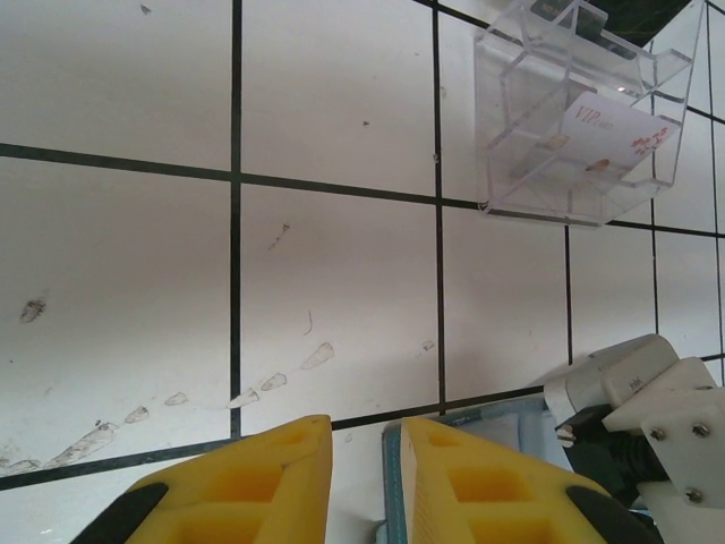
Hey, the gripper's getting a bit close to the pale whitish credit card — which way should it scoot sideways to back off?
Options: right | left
left
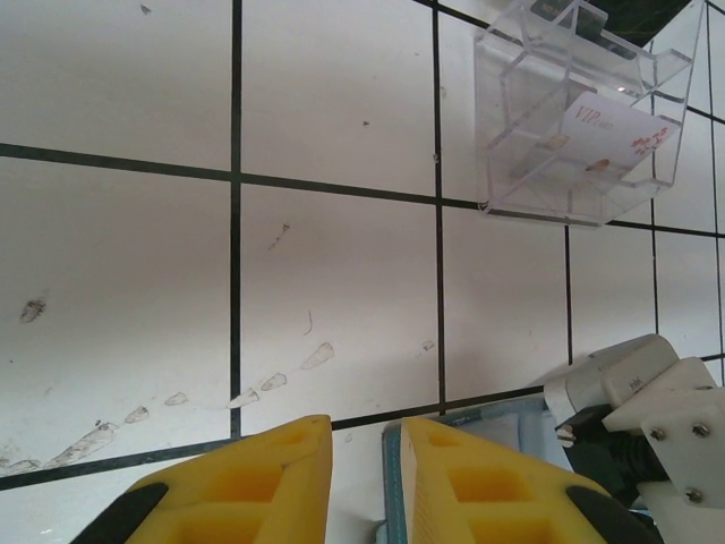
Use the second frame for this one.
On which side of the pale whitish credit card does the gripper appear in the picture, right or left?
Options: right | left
left
